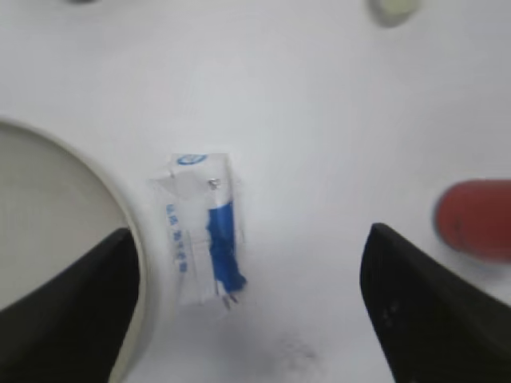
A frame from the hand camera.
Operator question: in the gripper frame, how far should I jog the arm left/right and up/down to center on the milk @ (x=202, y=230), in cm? left 3.5 and down 8.2
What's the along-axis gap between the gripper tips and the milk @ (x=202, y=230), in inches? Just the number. 5.8
